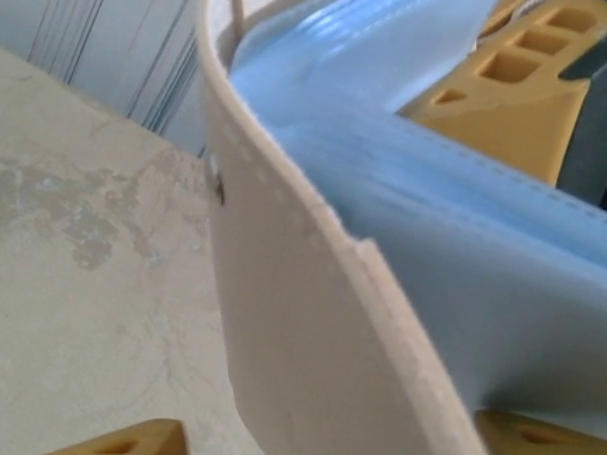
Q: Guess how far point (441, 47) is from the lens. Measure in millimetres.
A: 108
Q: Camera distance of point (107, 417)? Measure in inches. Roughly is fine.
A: 13
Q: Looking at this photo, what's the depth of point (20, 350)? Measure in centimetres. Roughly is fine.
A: 34
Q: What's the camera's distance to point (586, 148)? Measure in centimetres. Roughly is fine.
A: 12
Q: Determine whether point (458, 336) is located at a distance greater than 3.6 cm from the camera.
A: yes
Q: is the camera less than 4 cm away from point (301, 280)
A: no
